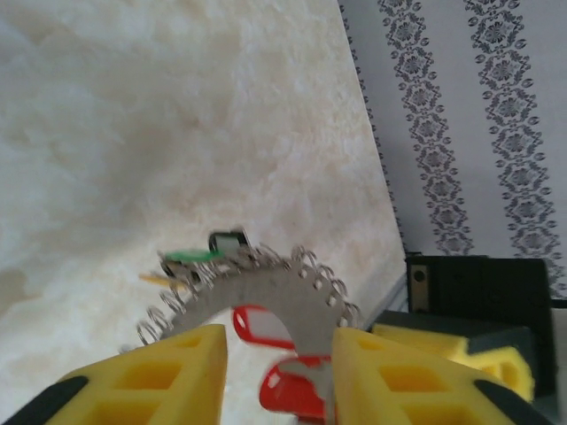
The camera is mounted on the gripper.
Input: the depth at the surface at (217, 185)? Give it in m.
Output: about 0.368 m
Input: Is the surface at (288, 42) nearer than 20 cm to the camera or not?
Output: no
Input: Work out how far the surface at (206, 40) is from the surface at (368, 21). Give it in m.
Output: about 0.412 m
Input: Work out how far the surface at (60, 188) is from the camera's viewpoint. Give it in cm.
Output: about 26.0 cm
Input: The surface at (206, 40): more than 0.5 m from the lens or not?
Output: no
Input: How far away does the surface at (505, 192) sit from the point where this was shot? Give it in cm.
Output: about 61.2 cm
